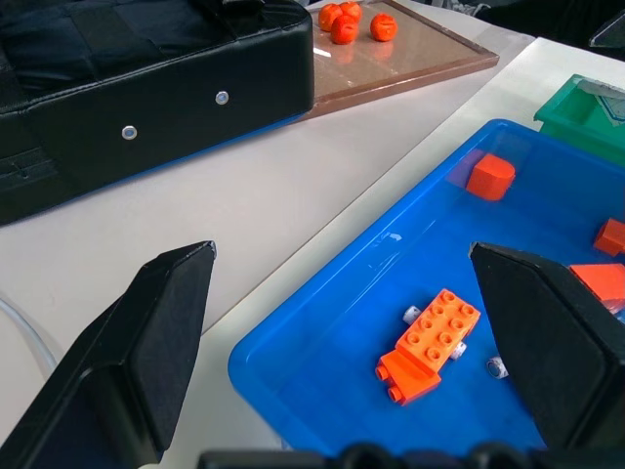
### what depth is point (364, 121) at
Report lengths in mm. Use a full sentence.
The estimated depth of point (364, 121) from the camera is 430 millimetres.

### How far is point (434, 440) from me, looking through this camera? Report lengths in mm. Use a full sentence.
Point (434, 440) appears at a camera distance of 216 millimetres.

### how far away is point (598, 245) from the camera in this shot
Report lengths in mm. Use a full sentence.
Point (598, 245) is at a depth of 313 millimetres.

